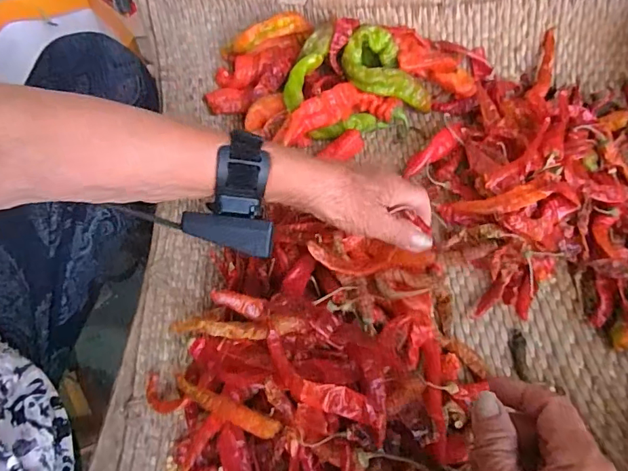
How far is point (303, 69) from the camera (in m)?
0.495
